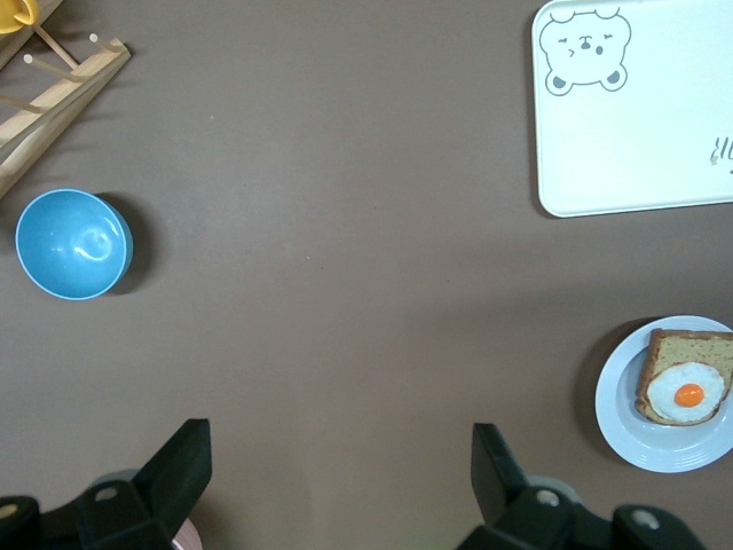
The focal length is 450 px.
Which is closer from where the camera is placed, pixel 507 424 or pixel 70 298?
pixel 70 298

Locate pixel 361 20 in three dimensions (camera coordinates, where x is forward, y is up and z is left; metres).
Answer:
(0.552, 0.326, 0.011)

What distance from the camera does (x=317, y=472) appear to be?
634 mm

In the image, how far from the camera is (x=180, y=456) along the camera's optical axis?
0.13 m

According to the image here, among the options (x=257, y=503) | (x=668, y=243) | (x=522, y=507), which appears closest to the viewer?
(x=522, y=507)

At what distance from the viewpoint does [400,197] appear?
58.3cm

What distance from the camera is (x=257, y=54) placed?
0.56m

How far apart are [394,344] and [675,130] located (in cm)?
46.1

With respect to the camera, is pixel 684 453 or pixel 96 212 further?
pixel 684 453

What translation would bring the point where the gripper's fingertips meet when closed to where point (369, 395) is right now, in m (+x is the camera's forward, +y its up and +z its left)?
(0.455, -0.099, -0.009)

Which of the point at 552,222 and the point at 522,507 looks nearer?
the point at 522,507

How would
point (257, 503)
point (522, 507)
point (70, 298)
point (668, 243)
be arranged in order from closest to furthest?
1. point (522, 507)
2. point (70, 298)
3. point (668, 243)
4. point (257, 503)

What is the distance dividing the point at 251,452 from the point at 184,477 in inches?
21.46

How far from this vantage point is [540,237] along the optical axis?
1.939ft

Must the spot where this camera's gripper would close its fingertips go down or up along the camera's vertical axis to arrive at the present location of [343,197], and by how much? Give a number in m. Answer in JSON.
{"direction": "up", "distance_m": 0.170}

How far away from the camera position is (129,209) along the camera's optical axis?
581mm

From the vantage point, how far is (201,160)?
0.57 m

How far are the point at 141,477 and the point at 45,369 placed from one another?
63.2 centimetres

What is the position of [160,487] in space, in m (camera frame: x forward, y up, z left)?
(0.116, -0.055, 0.055)

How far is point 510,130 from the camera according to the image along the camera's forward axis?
57.1cm

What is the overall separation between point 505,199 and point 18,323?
67.8 cm

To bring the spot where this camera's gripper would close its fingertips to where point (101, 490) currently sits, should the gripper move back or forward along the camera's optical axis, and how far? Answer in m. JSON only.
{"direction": "back", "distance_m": 0.059}

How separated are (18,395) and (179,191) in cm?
36.8

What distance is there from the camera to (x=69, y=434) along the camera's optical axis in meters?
0.62

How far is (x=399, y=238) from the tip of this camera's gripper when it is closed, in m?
0.44

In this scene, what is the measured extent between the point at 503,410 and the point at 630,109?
0.43m

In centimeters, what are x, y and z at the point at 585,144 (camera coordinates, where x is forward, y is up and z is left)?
(57.2, 17.5, -28.0)
